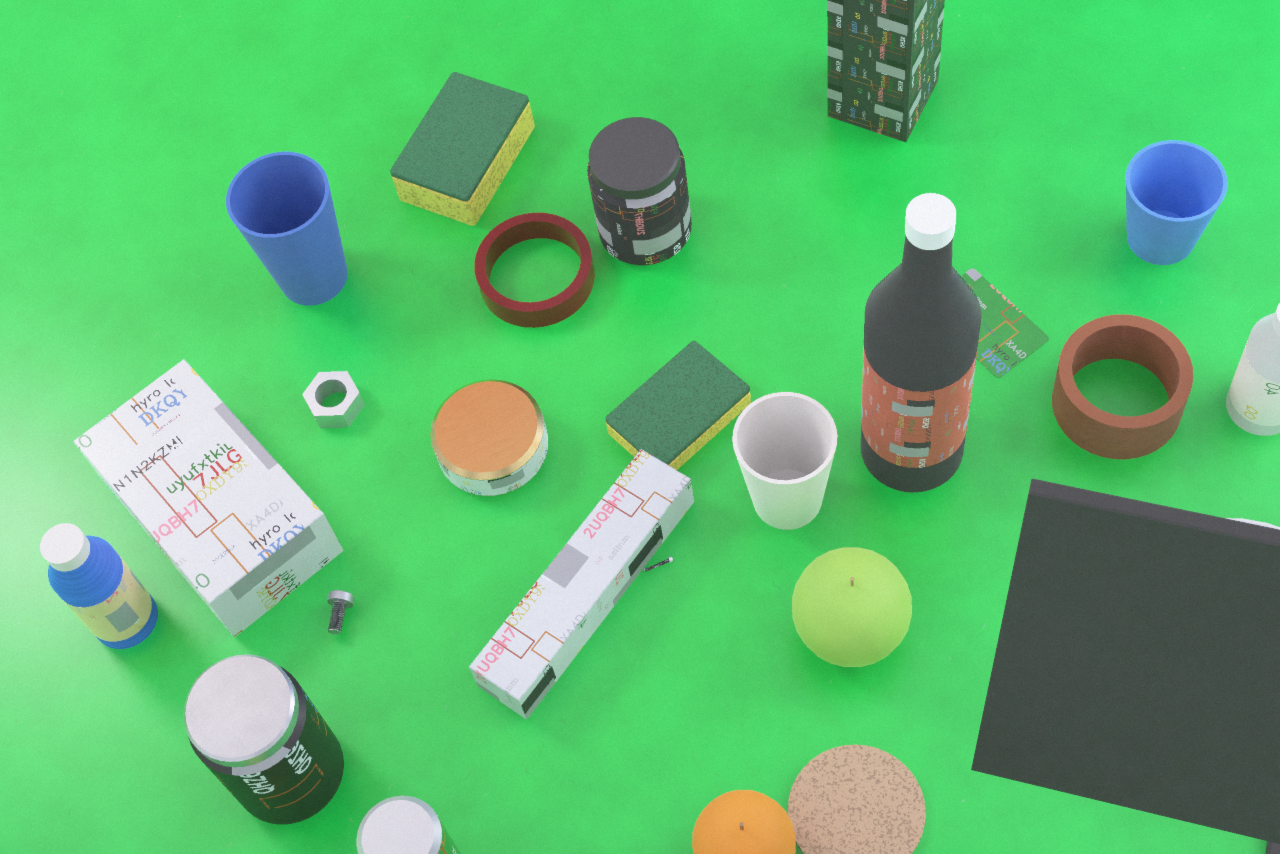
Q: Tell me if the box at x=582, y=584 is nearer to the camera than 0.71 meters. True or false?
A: false
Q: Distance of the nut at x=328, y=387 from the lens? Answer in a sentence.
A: Measured from the camera, the nut at x=328, y=387 is 1.45 meters away.
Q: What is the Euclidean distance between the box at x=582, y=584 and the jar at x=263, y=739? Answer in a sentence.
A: The vector from the box at x=582, y=584 to the jar at x=263, y=739 has a length of 0.25 meters.
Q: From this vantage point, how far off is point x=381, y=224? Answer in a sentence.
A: Point x=381, y=224 appears at a camera distance of 1.53 meters.
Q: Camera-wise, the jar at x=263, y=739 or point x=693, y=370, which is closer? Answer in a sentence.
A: Between the jar at x=263, y=739 and point x=693, y=370, the one more in the foreground is the jar at x=263, y=739.
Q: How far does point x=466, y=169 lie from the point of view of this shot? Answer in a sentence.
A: The estimated depth of point x=466, y=169 from the camera is 1.50 meters.
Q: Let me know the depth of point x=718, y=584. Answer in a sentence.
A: The distance from the camera to point x=718, y=584 comes out to 1.36 meters.
